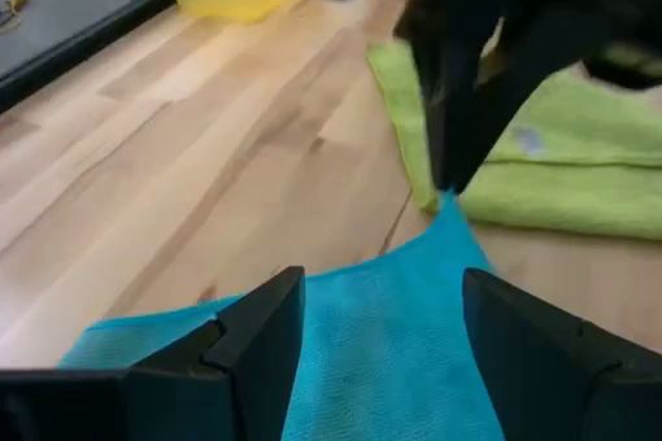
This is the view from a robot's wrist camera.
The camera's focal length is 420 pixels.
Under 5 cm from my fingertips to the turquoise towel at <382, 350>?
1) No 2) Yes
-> 1) No
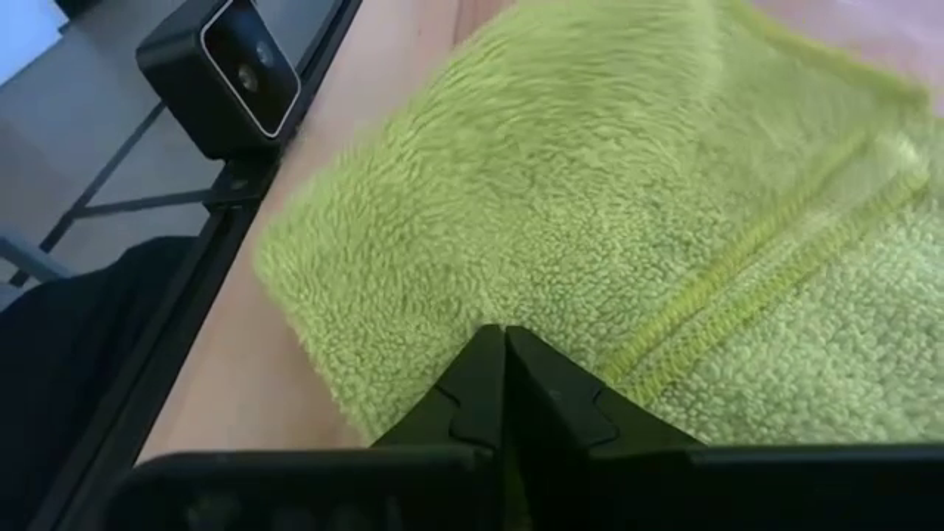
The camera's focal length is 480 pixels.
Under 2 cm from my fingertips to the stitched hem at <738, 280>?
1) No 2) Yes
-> 1) No
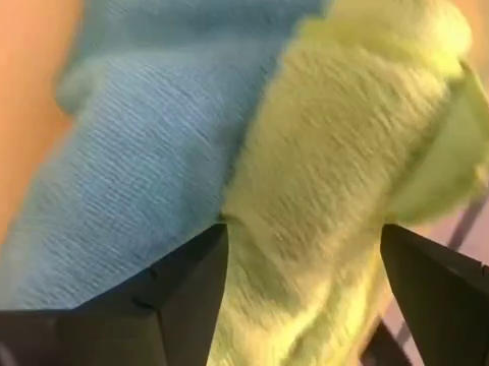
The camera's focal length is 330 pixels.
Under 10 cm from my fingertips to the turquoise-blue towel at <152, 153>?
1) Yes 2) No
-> 1) Yes
